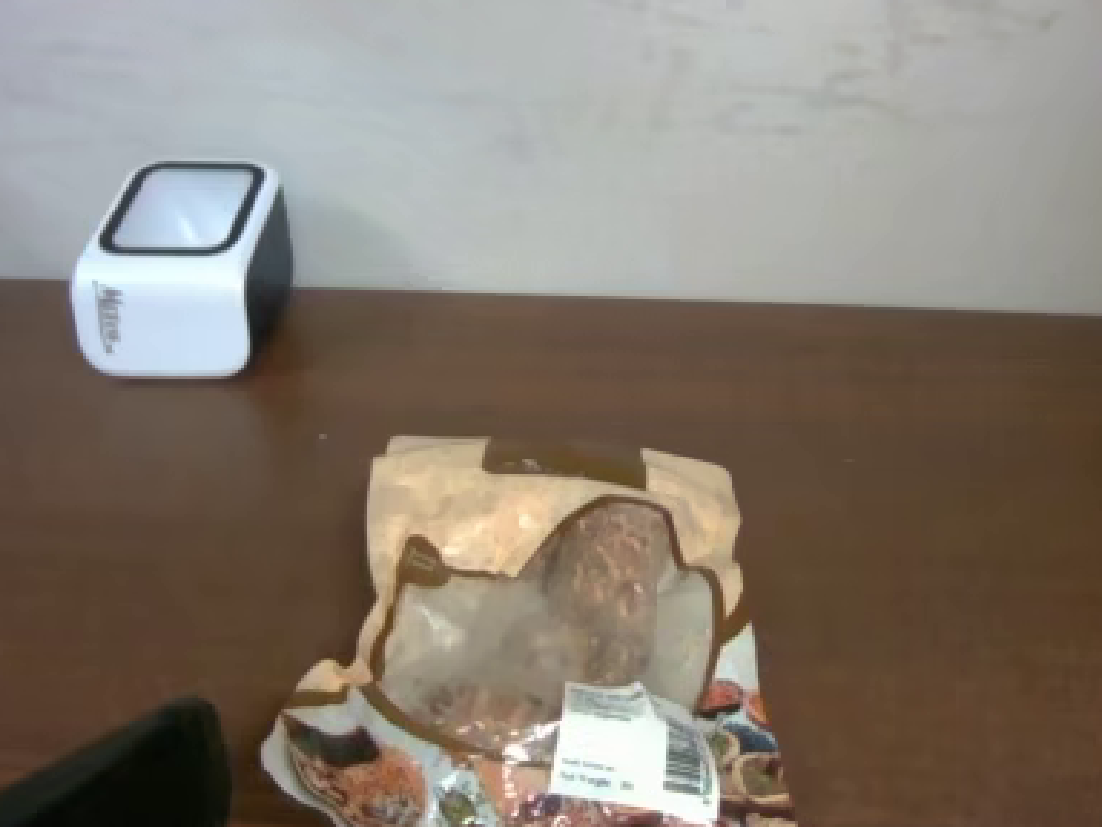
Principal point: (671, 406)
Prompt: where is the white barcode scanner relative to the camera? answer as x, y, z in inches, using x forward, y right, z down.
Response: (19.0, -10.1, -2.5)

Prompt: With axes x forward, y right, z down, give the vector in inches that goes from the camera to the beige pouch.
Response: (13.5, -1.8, 2.1)

